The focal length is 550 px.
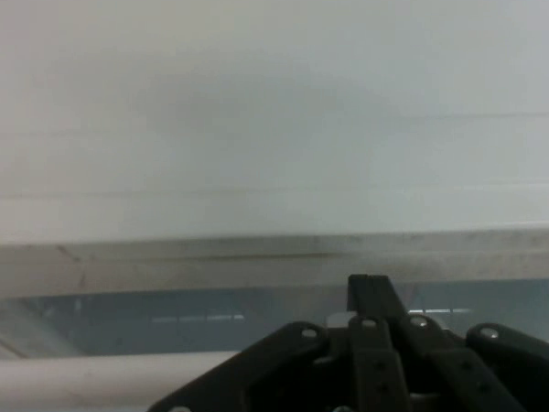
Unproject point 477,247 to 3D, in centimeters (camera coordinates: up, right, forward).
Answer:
(-1.7, 8.5, 23.2)

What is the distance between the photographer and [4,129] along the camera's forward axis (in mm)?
245

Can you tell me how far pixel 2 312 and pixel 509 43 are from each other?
28.1 cm

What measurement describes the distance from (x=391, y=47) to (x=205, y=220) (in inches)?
4.94

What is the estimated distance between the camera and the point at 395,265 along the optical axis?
24.1cm

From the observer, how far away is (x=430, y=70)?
26.0 centimetres

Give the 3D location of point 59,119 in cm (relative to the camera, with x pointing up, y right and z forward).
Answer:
(3.8, -9.5, 24.8)

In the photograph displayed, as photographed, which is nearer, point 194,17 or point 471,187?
point 471,187

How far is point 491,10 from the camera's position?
0.278m

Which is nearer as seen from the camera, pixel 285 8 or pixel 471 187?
pixel 471 187

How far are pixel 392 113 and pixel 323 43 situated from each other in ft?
0.168

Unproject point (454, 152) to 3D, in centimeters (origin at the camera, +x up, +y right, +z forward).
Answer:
(2.3, 7.7, 23.9)

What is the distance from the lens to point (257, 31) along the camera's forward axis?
273 millimetres

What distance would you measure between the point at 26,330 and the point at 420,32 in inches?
10.16

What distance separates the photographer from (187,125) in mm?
246

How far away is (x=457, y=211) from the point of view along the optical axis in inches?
8.86

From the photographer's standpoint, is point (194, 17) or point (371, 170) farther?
point (194, 17)

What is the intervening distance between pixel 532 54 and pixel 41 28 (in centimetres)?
23.7

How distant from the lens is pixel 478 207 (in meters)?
0.226

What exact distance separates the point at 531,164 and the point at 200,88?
0.149 metres

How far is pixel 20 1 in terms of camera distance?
284mm
